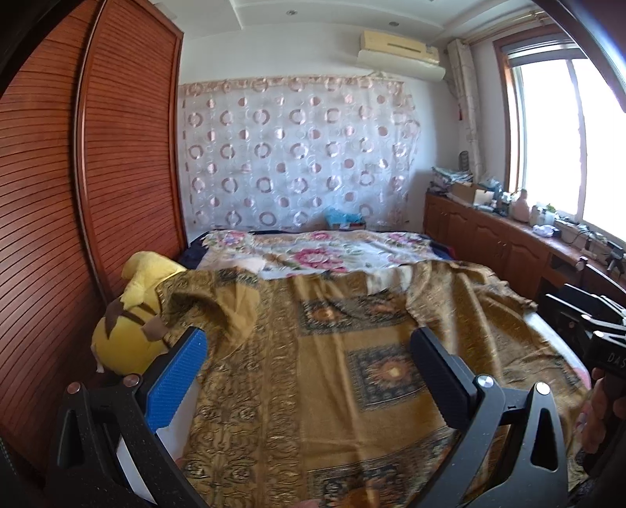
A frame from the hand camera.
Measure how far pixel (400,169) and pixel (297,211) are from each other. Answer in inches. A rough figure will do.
About 42 inches
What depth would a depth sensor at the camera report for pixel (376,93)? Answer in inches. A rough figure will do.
About 68 inches
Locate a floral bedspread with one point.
(321,254)
